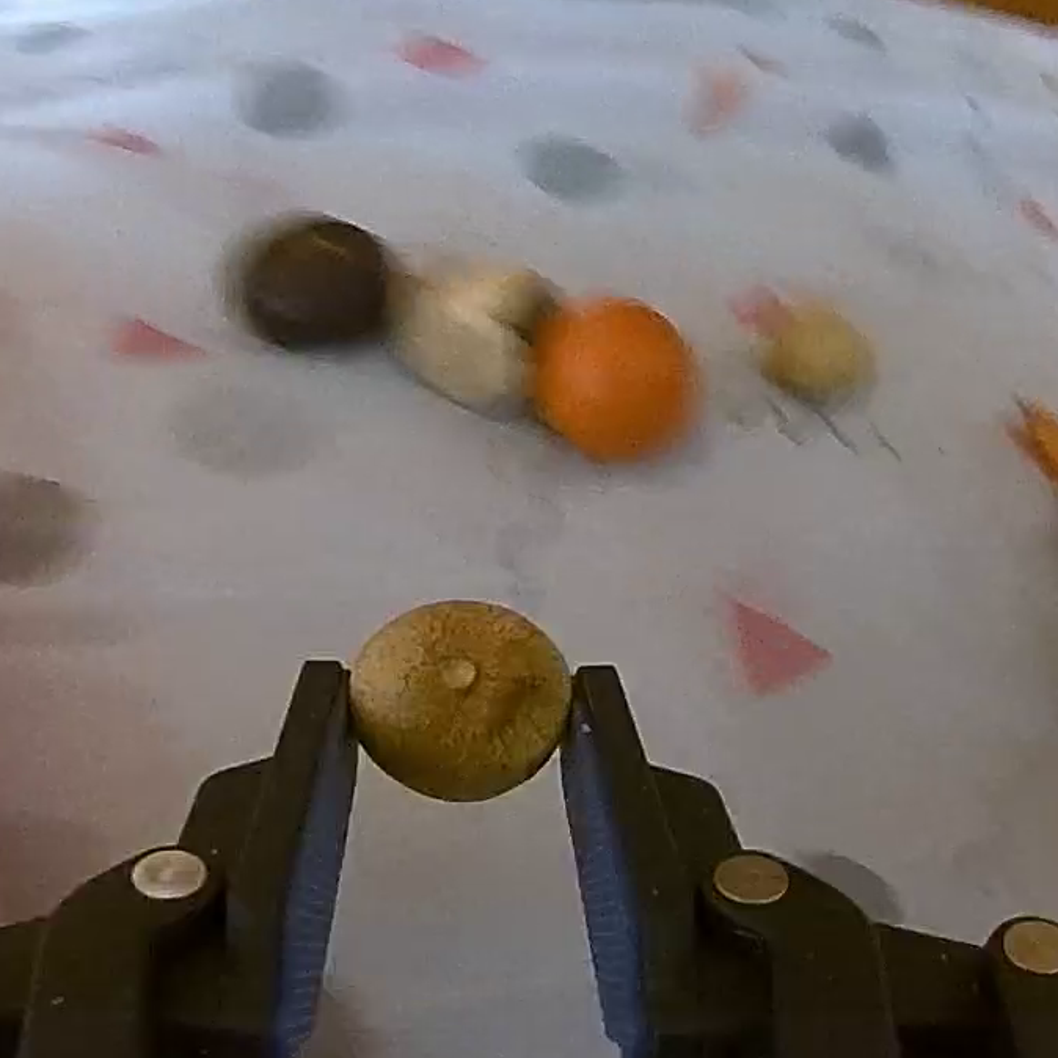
Suppose the picture is reflected across a vertical line. Would the small round brown fruit at x=454, y=705 then sit to the left or right of the tan ball?
A: right B: left
A
In this photo, which way should my eyes move to go from the dark round fruit at x=316, y=283 to the tan ball, right or left?
A: right B: left
A
If a ripple spread out evenly in all directions from the camera, which object would it pass second, the small round brown fruit at x=454, y=705 or the tan ball?
A: the small round brown fruit B: the tan ball
B
Moving your eyes upward from the bottom of the picture, which do you hit first: the small round brown fruit at x=454, y=705 or the dark round fruit at x=316, y=283?
A: the dark round fruit B: the small round brown fruit
B
